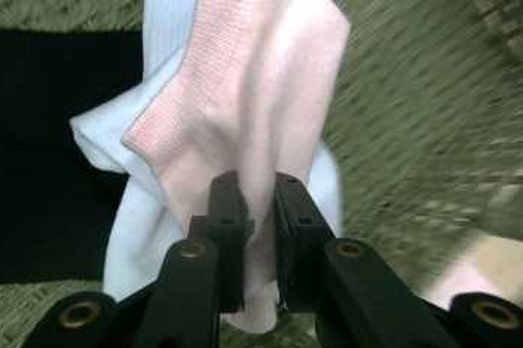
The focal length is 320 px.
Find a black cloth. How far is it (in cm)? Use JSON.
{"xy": [14, 204], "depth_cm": 13.6}
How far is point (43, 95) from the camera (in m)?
0.147
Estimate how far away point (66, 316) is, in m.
0.056
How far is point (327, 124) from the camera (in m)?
0.191
